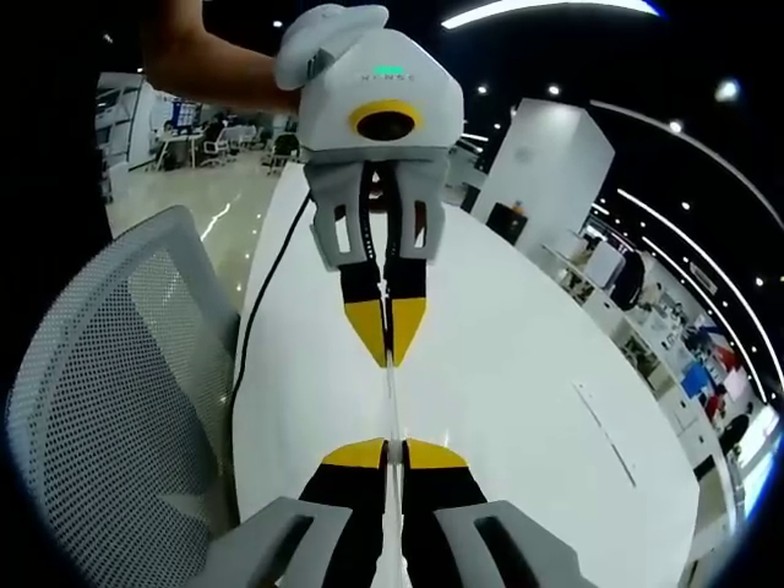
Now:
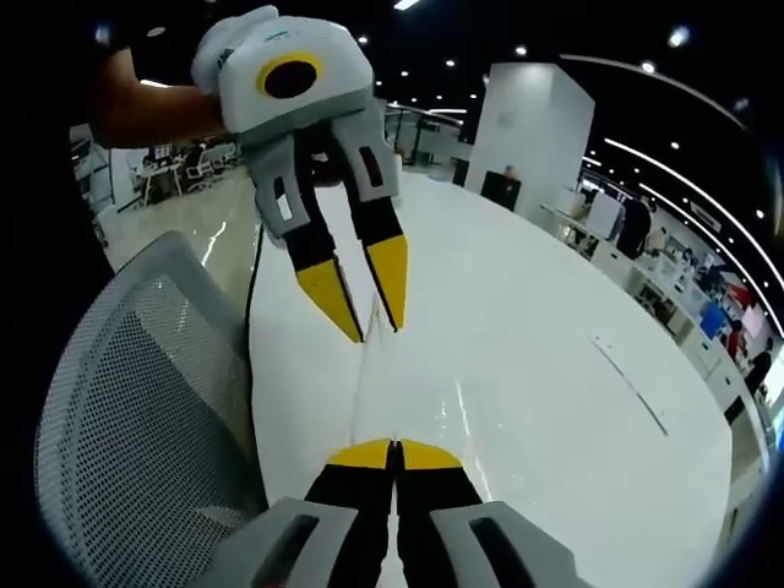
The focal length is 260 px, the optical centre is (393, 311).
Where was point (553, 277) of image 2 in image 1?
[545, 319]
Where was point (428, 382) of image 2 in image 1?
[412, 408]
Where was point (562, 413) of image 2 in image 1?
[537, 455]
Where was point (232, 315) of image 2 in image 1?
[222, 301]
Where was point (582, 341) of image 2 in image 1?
[565, 387]
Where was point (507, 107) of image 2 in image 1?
[528, 143]
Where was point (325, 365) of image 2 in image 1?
[311, 374]
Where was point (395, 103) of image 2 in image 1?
hidden
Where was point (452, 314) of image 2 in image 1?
[444, 342]
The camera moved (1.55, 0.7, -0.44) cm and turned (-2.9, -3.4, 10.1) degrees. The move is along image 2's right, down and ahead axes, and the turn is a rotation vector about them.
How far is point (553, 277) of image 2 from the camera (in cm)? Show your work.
Same point in image 1: (545, 319)
Lens distortion: too large to triangulate
Depth ≈ 54.8 cm
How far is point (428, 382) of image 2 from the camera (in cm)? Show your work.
Same point in image 1: (412, 408)
Lens distortion: small
With the camera's turn undone = (412, 408) rotated by (2.9, 3.4, -10.1) degrees = (443, 388)
Shift in x = 443 - 428 = 15 px
Pixels from centre = 443 - 393 = 50 px
Depth = (focal length × move right - pixels from centre × move ahead) / shift = (260 × 1.55 - 50 × (-0.44)) / 15 = (403 - (-22)) / 15 = 425 / 15 = 28.3 cm
